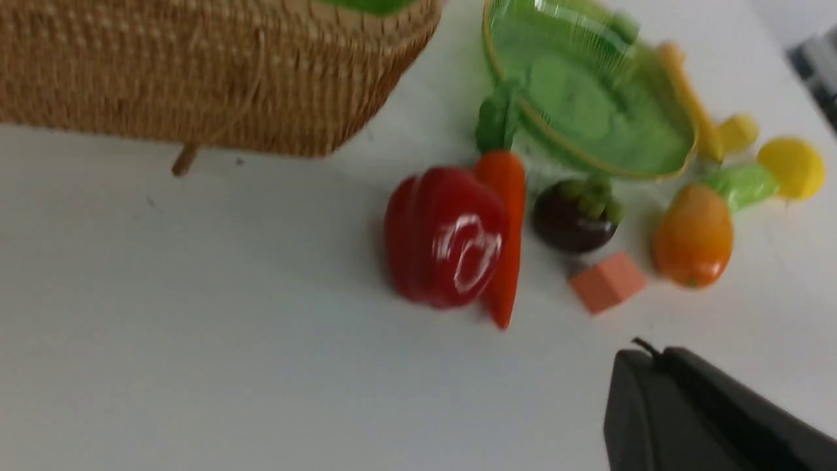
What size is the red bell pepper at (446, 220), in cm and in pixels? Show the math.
Real span ≈ 8.6 cm
Endpoints: (426, 303), (460, 169)
Span in the image = √((460 − 426)² + (303 − 169)²) = 138 px
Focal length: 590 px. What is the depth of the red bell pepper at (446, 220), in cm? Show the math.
Depth = focal length × real span / span in the image = 590 × 8.6 / 138 = 36.8 cm
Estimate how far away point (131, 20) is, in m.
0.27
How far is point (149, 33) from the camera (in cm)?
27.7
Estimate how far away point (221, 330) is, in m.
0.33
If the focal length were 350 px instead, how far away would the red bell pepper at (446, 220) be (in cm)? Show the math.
Depth = focal length × real span / span in the image = 350 × 8.6 / 138 = 21.8 cm
